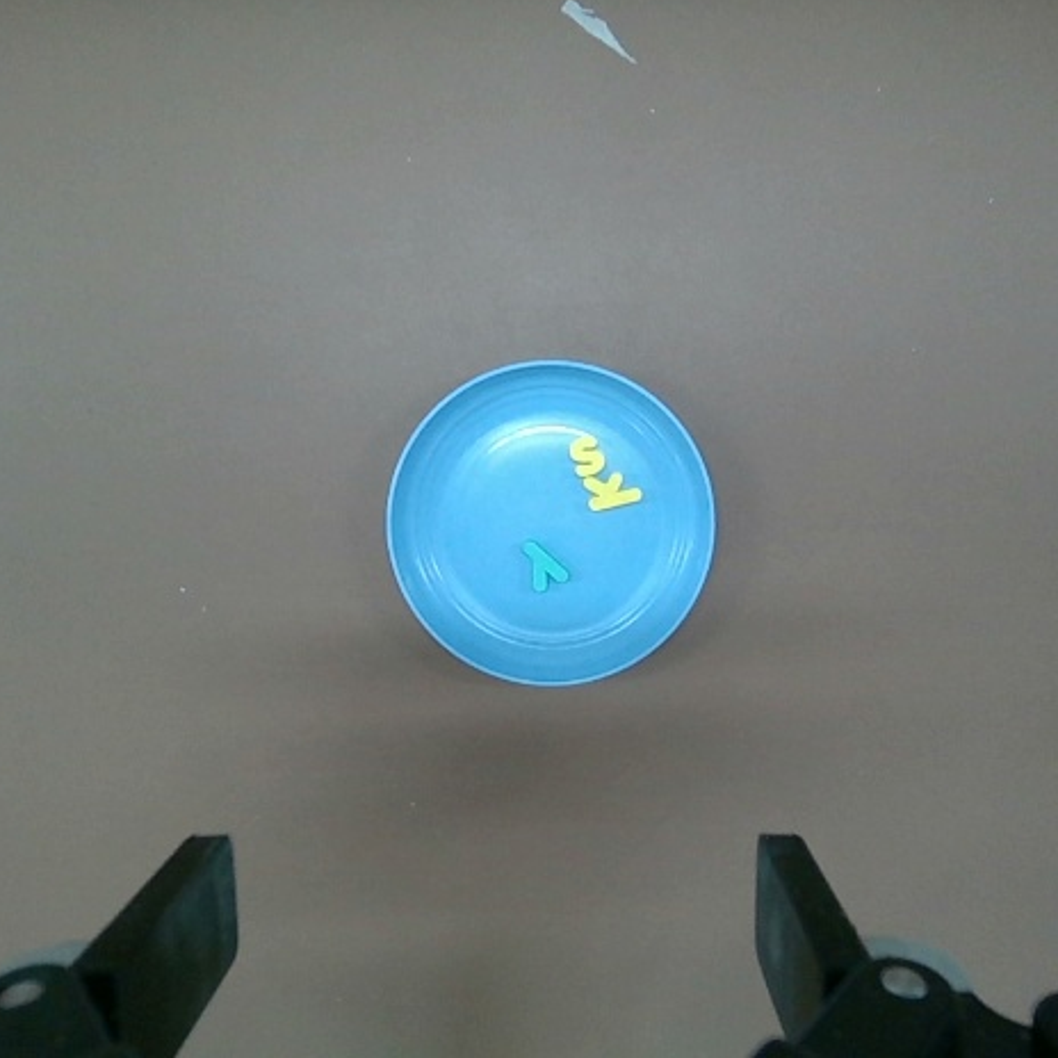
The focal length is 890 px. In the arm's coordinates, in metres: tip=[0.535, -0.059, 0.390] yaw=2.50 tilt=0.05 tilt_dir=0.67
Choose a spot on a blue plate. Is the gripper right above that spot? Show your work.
Blue plate: at (550, 516)
Going straight down, the gripper lands at: (545, 539)
Error right in the image ≈ 0.003 m
Error up in the image ≈ 0.014 m
Image right, in the arm's axes = (cos(yaw), sin(yaw)) = (cos(2.50), sin(2.50)) = (-0.801, 0.598)
Image up, in the arm's axes = (-sin(yaw), cos(yaw)) = (-0.598, -0.801)
Move = error right · image right + error up · image up = 0.003 · (-0.801, 0.598) + 0.014 · (-0.598, -0.801) = (-0.011, -0.009) m
New position = tip + move = (0.535, -0.059) + (-0.011, -0.009) = (0.524, -0.068) m
Distance to move = √((-0.011)² + (-0.009)²) = 0.014 m
Lined up (within 0.02 m)? 0.014 < 0.02, so yes
